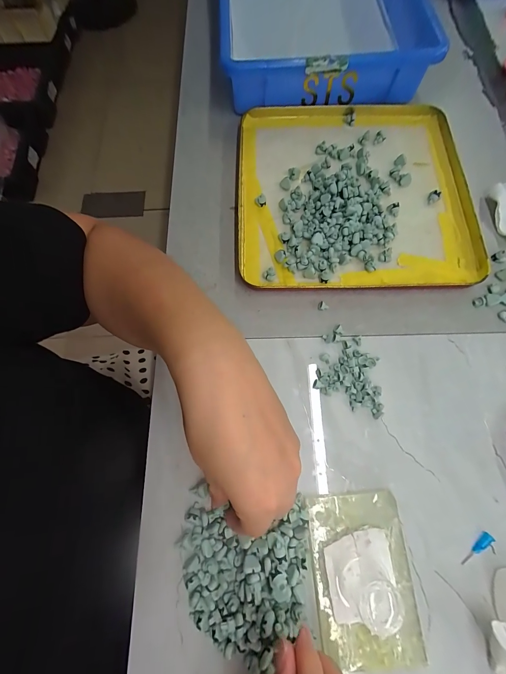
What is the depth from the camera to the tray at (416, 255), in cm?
32.1
